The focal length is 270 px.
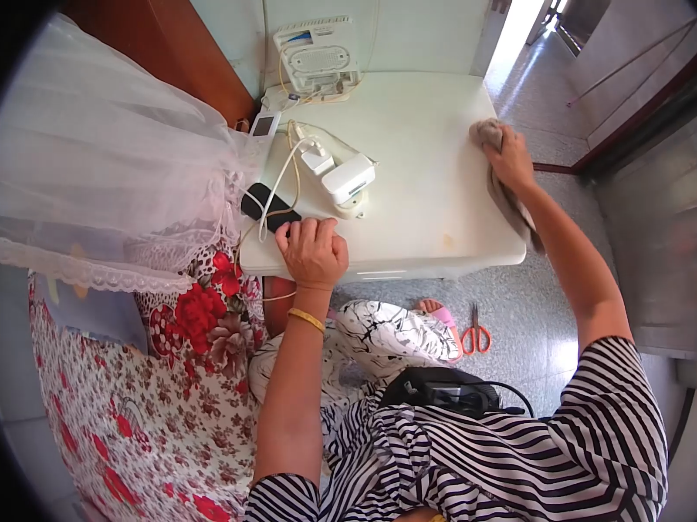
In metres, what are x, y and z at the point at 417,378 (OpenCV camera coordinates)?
(0.105, 0.186, 0.383)

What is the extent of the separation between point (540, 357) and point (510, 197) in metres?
0.732

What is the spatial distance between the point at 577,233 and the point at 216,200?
20.30 inches

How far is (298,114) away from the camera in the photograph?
441 millimetres

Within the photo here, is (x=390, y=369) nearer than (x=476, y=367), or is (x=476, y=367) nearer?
(x=390, y=369)

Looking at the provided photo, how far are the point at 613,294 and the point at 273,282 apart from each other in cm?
64.8

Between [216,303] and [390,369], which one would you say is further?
[390,369]

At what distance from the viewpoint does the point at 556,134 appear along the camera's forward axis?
84.6 cm

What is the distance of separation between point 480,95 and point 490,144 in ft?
0.491

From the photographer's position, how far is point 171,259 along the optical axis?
429mm

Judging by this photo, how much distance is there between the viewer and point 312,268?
1.177 ft

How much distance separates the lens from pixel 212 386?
390 mm

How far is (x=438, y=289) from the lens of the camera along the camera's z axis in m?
0.831

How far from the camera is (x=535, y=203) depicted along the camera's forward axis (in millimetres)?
295

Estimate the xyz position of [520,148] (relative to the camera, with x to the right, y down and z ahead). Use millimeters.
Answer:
(264, -181, 327)

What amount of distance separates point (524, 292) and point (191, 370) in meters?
0.998

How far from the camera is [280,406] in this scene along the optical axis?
24.6cm

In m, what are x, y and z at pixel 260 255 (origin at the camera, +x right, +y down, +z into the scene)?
(-0.162, -0.009, 0.471)

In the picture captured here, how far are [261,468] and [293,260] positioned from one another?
0.265m

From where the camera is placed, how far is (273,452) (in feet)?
0.688
